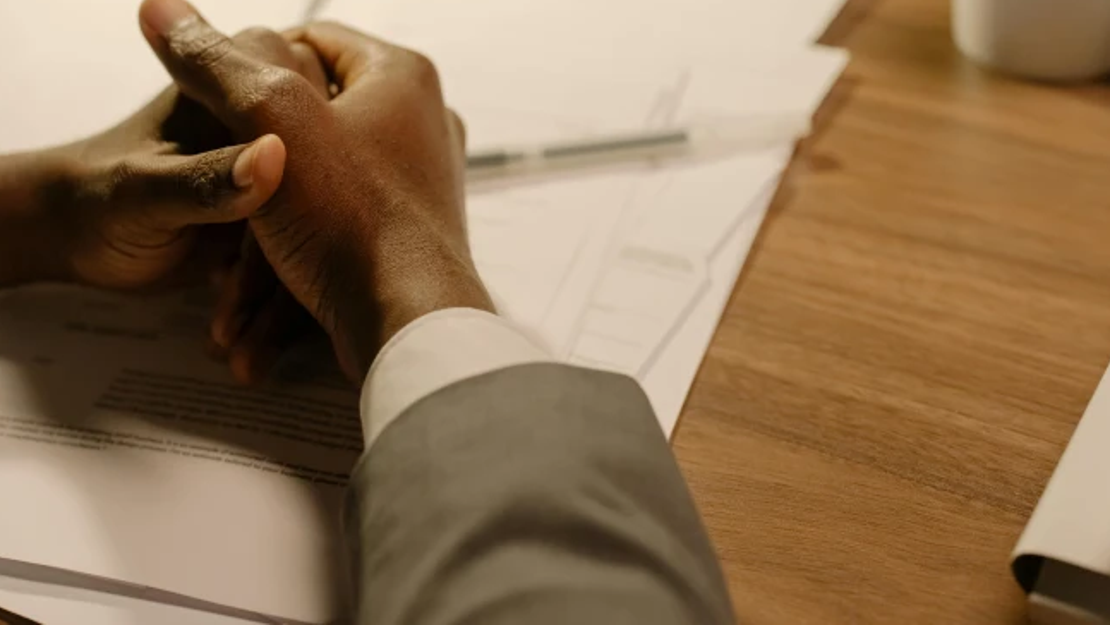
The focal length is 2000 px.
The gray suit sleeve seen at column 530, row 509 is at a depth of 61.4 centimeters.
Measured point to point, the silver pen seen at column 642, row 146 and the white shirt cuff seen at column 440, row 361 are 19.6 centimeters apart.
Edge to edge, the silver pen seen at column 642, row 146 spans 1.2 centimeters.
